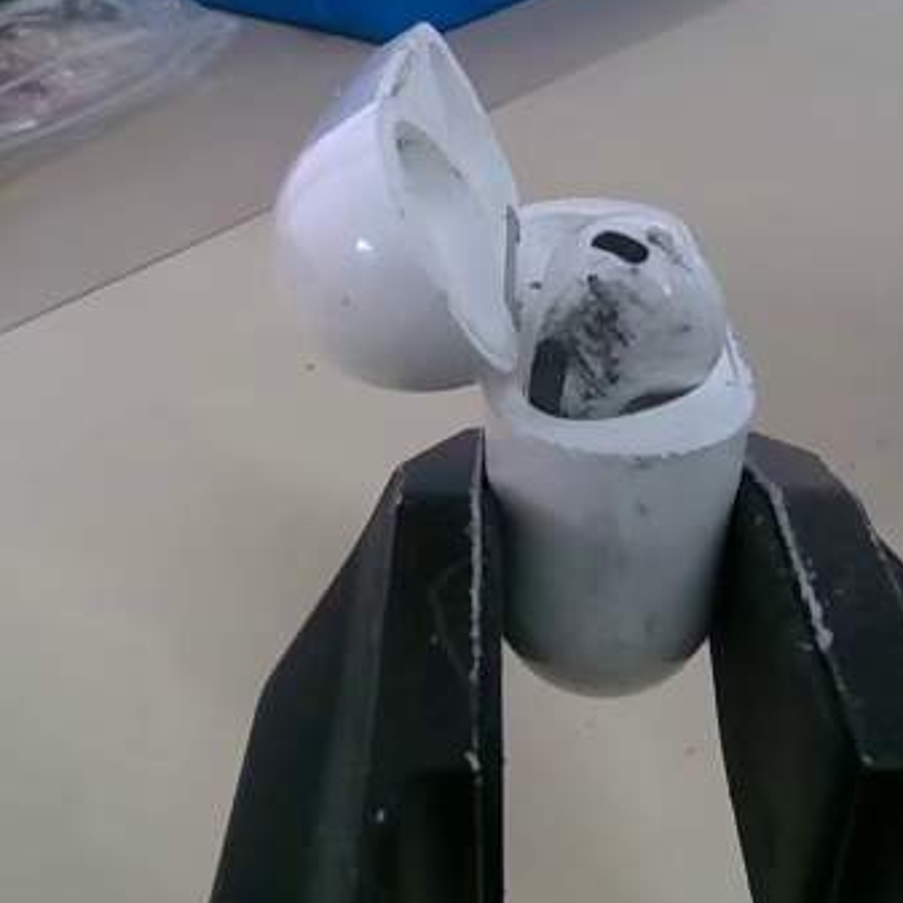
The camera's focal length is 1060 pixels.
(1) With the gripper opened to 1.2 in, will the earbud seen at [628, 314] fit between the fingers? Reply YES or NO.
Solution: YES.
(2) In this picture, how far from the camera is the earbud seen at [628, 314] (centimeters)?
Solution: About 7.2 cm from the camera.
